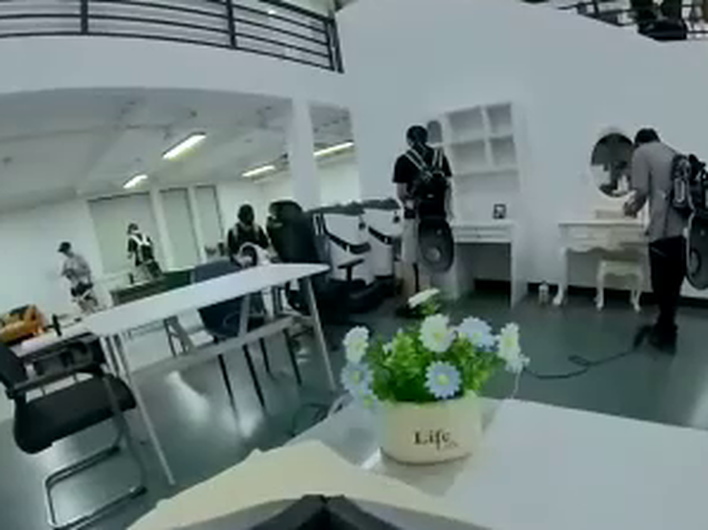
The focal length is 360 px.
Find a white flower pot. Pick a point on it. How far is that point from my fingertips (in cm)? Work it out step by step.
Where the fingertips would meet: at (302, 488), depth: about 10.7 cm
White flower pot: at (431, 431), depth: about 38.7 cm
Ahead = object depth - fingertip depth = 38.7 - 10.7 = 28.0 cm
Right of the fingertips: about 12.8 cm
Down from the fingertips: about 7.4 cm
Distance = sqrt(ahead^2 + right^2 + down^2) = sqrt(28.0^2 + 12.8^2 + 7.4^2) = 31.7 cm
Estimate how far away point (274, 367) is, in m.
2.623
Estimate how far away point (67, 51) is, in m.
2.110
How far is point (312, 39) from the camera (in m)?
3.891
